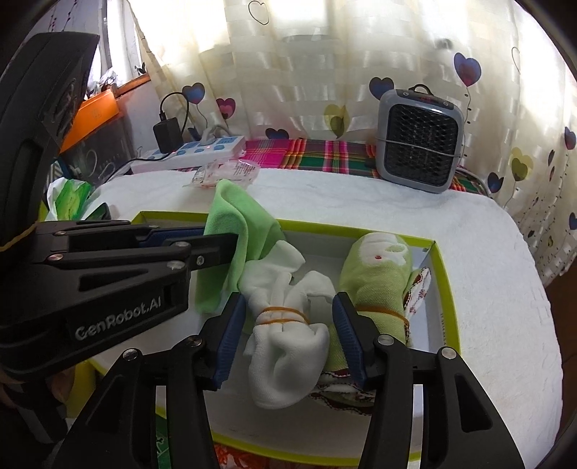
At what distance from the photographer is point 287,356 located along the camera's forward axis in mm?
86

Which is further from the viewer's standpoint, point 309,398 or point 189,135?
point 189,135

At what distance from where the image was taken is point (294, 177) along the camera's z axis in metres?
0.286

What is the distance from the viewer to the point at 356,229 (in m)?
0.157

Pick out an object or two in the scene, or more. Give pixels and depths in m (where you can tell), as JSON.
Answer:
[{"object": "white towel", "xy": [287, 355], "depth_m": 0.086}, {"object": "green sock roll", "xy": [375, 281], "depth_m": 0.114}, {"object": "orange rubber band", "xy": [286, 320]}]

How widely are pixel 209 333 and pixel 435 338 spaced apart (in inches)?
5.44

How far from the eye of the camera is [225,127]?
41.0cm

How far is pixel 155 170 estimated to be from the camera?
1.182 ft

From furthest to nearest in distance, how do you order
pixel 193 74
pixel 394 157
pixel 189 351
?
pixel 193 74 → pixel 394 157 → pixel 189 351

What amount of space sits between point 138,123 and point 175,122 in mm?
202

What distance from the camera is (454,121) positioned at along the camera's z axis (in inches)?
7.02

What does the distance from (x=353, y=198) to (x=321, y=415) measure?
0.725 ft

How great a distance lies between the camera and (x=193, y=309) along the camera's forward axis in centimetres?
15.1

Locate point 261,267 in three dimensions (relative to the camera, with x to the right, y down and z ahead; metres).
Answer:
(-0.015, 0.015, 0.133)

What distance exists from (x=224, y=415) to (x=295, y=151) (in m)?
0.385

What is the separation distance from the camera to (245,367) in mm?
122

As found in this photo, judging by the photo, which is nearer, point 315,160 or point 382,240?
point 382,240

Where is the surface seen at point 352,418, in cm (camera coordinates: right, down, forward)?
(3.9, 10.3, 9.5)
